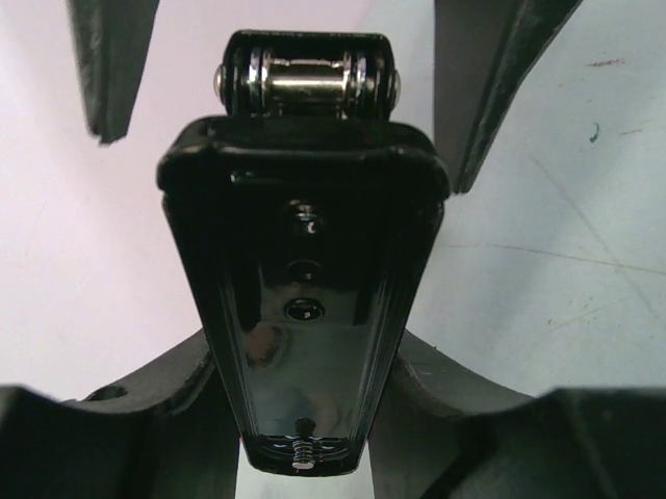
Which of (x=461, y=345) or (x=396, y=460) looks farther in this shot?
(x=461, y=345)

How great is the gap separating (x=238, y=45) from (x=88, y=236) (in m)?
0.572

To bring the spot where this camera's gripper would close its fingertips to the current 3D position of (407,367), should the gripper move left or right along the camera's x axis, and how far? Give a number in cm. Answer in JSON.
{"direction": "right", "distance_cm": 2.4}

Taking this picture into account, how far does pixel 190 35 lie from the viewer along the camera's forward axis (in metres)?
0.558

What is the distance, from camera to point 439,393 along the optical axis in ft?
0.232

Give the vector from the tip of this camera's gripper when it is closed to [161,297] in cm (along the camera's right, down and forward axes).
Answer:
(-22.8, 4.9, 45.7)

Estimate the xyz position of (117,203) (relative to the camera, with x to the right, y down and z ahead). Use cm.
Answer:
(-27.8, -6.0, 56.0)

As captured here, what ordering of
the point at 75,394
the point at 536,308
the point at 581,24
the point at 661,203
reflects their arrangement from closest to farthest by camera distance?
the point at 661,203, the point at 536,308, the point at 581,24, the point at 75,394

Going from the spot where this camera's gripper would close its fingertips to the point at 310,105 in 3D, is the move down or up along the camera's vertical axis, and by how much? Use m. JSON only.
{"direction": "up", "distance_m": 0.040}

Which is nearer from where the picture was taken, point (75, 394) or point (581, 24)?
point (581, 24)

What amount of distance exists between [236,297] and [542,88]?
11.07 inches

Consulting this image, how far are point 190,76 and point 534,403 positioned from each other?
0.613m

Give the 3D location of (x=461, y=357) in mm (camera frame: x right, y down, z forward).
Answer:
(71, 60, 251)

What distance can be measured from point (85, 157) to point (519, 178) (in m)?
0.499

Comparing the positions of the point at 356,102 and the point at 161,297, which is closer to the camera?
the point at 356,102

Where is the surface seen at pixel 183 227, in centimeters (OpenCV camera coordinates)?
(-2.0, -0.3, 5.9)

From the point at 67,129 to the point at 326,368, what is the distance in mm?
567

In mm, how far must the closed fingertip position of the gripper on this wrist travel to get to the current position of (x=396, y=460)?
73

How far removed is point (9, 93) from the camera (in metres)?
0.492

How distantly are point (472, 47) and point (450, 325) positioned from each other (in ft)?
0.610

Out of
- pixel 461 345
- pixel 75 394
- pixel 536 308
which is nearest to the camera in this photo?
pixel 536 308

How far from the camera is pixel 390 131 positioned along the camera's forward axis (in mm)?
57

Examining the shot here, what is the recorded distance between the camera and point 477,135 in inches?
4.22

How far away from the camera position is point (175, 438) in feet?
0.195

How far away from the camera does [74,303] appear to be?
562 mm

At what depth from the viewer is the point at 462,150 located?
11.0 cm

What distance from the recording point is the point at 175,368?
8.4cm
